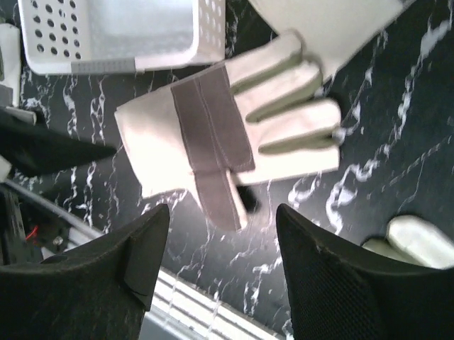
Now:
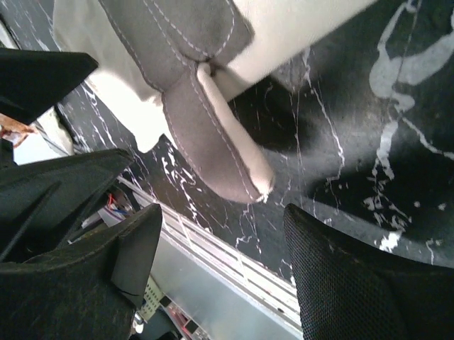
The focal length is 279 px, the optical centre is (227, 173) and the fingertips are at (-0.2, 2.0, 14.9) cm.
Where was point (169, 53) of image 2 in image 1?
[213, 159]
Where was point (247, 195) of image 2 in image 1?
[234, 226]
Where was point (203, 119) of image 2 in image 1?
[222, 190]
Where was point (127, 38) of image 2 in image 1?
[188, 143]
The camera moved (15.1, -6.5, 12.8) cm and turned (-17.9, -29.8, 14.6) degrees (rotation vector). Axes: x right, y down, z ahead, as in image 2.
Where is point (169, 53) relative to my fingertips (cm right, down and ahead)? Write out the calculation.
Match in image 1: (213, 159)
Lens distortion: small
With the camera's turn undone = (213, 159) rotated by (17.9, 29.8, -14.6) degrees = (356, 42)
Parallax in x = 356 - 169 = 187 px
Pixels from centre = 356 - 227 = 129 px
Depth = (focal length * move right - pixels from centre * move ahead) / parallax = (279 * 15.1 - 129 * 12.8) / 187 = (4212.9 - 1651.2) / 187 = 2561.7 / 187 = 13.7 cm
Right of the camera = (x - centre x) * depth / focal length = (169 - 227) * 13.7 / 279 = -2.8 cm
Down from the camera = (y - centre y) * depth / focal length = (53 - 173) * 13.7 / 279 = -5.9 cm
Offset = (right, down, depth) - fingertips = (-2.8, -5.9, 13.7) - (-0.2, 2.0, 14.9) = (-2.6, -7.9, -1.2) cm
Between the fingers? no
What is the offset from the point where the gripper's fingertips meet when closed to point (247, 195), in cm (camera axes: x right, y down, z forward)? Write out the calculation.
Match in image 1: (234, 226)
Lens distortion: small
With the camera's turn undone = (234, 226) rotated by (17.9, 29.8, -14.6) degrees = (399, 113)
Parallax in x = 399 - 247 = 152 px
Pixels from centre = 399 - 227 = 172 px
Depth = (focal length * move right - pixels from centre * move ahead) / parallax = (279 * 15.1 - 172 * 12.8) / 152 = (4212.9 - 2201.6) / 152 = 2011.3 / 152 = 13.2 cm
Right of the camera = (x - centre x) * depth / focal length = (247 - 227) * 13.2 / 279 = 0.9 cm
Down from the camera = (y - centre y) * depth / focal length = (195 - 173) * 13.2 / 279 = 1.0 cm
Offset = (right, down, depth) - fingertips = (0.9, 1.0, 13.2) - (-0.2, 2.0, 14.9) = (1.1, -1.0, -1.7) cm
Between the fingers? no
